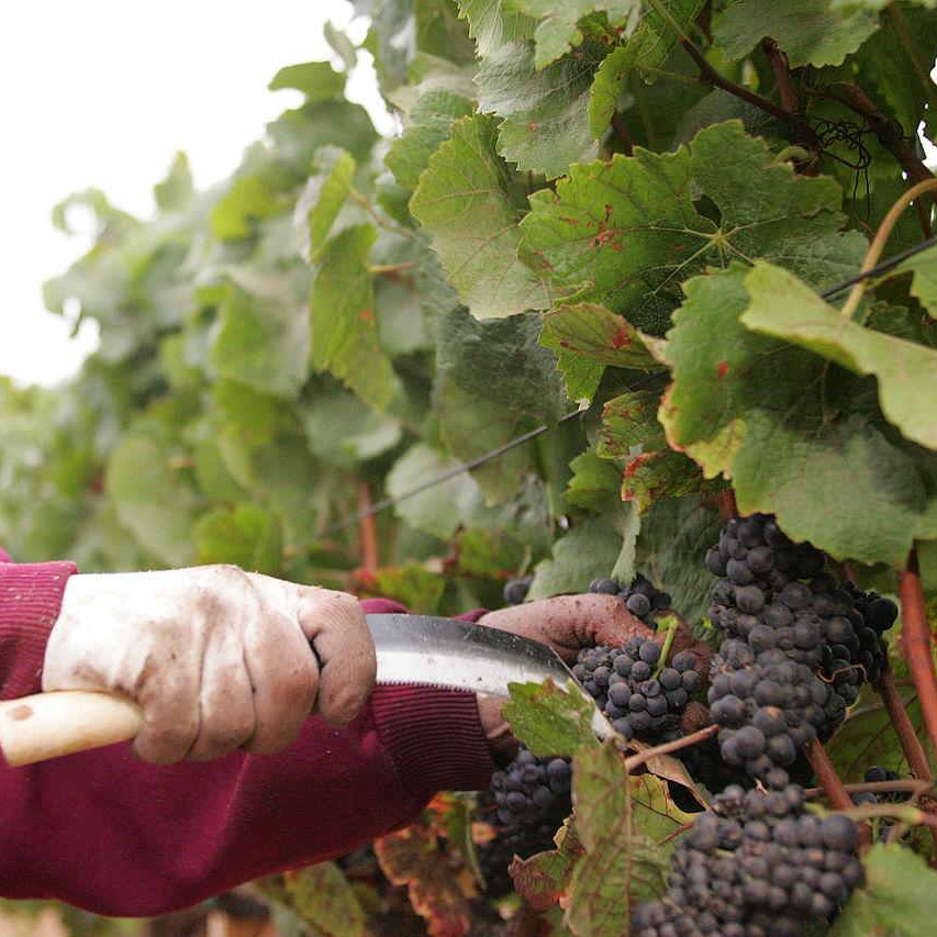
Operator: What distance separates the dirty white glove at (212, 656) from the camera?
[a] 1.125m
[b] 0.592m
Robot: [b] 0.592m
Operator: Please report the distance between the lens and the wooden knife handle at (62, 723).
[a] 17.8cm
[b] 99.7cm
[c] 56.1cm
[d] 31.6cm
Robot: [c] 56.1cm
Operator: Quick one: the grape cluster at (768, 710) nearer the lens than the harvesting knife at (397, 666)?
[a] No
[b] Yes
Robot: [b] Yes
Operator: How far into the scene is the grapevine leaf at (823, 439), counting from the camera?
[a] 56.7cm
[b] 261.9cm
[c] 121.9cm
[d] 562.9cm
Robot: [a] 56.7cm
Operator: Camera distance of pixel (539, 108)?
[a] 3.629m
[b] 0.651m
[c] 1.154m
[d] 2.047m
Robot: [b] 0.651m
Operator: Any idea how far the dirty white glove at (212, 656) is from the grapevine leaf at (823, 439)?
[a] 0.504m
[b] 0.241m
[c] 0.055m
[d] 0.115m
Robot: [b] 0.241m
